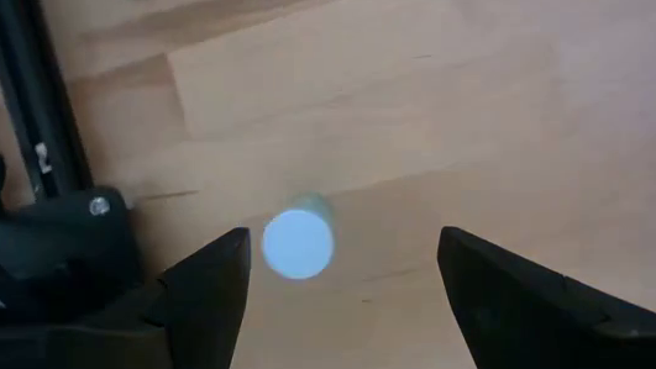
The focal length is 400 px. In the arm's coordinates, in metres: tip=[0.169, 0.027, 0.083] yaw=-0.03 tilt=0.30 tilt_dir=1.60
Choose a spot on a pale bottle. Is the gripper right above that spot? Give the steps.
Pale bottle: at (299, 241)
Where the gripper would land: (335, 225)
Gap right in the picture ≈ -0.014 m
Gap up in the picture ≈ -0.005 m
Picture right, in the arm's axes = (cos(yaw), sin(yaw)) = (cos(-0.03), sin(-0.03)) = (1.000, -0.030)
Picture up, in the arm's axes = (-sin(yaw), cos(yaw)) = (0.030, 1.000)
Move = gap right × picture right + gap up × picture up = -0.014 × (1.000, -0.030) + (-0.005) × (0.030, 1.000) = (-0.014, -0.005) m
New position = tip + move = (0.169, 0.027) + (-0.014, -0.005) = (0.155, 0.022) m
Length of the move = √((-0.014)² + (-0.005)²) = 0.015 m
Lined up (within 0.02 m)? 0.015 < 0.02, so yes
